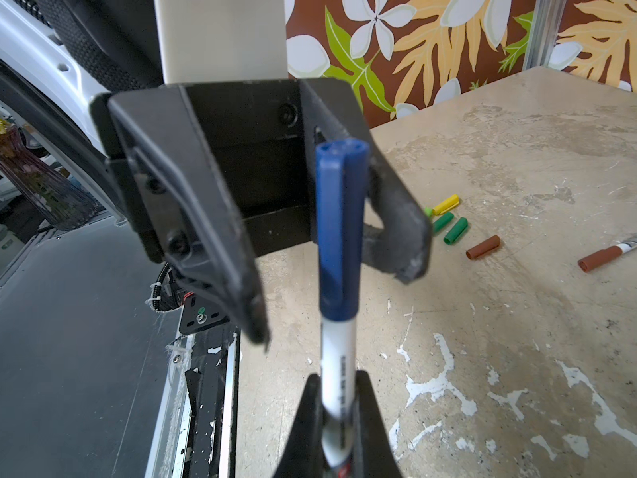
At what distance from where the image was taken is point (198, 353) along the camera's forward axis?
0.349 m

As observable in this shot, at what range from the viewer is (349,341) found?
6.8 centimetres

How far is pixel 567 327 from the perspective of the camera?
0.800 feet

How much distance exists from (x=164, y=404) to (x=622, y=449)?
16.51 inches

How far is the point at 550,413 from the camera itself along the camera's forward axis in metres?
0.210

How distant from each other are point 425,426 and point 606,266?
0.246m

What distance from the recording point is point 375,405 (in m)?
0.072

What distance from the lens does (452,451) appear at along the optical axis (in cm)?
21.4

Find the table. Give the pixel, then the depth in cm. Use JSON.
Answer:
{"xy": [529, 166], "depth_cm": 39.1}

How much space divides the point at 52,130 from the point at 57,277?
0.426 m

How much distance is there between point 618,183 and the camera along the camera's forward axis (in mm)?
327

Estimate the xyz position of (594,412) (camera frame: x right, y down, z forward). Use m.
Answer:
(0.218, 0.128, 0.202)

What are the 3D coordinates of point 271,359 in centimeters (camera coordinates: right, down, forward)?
(-5.3, 13.1, 31.5)

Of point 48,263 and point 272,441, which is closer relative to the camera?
point 272,441

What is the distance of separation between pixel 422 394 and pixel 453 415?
0.028m

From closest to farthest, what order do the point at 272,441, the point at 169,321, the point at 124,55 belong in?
1. the point at 124,55
2. the point at 272,441
3. the point at 169,321

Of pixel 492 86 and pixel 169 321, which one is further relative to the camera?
pixel 492 86

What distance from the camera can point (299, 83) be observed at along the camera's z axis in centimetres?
10.8
